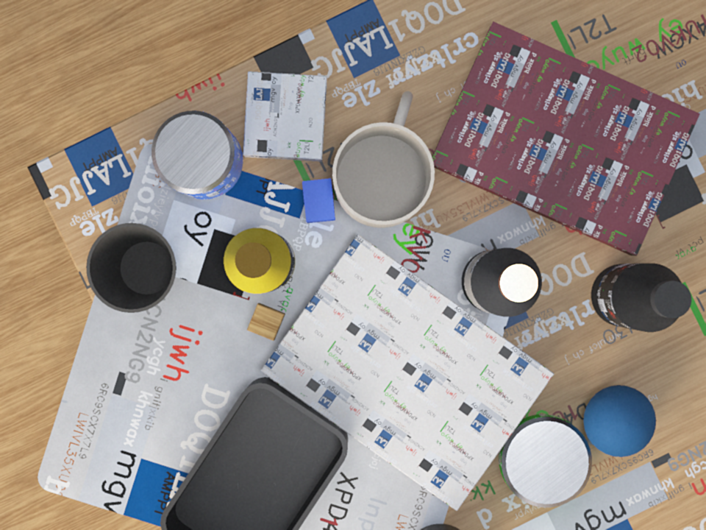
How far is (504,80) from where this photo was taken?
4.684 ft

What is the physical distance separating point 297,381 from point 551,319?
0.254 metres

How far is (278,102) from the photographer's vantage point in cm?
142.8

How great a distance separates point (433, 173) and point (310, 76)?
164 millimetres

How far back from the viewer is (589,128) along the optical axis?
1427mm

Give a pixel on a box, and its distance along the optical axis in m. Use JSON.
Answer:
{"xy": [407, 372], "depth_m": 1.398}

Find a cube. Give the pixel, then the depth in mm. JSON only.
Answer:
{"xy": [265, 322], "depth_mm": 1428}

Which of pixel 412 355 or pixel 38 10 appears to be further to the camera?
pixel 38 10

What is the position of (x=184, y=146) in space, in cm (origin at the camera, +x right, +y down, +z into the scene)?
(-14.9, -10.5, 134.6)

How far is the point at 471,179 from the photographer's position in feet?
4.683

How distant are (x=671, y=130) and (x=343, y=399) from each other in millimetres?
396

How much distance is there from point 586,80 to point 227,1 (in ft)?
2.665

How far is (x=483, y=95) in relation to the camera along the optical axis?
1.428 metres

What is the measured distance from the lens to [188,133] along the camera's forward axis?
1.346 metres

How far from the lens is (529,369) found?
1398mm

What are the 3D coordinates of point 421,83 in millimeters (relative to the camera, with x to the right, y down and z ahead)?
(66, -173, 1456)

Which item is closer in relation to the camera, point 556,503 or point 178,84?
point 556,503

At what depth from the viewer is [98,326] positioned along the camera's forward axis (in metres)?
1.455

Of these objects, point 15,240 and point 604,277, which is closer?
point 604,277
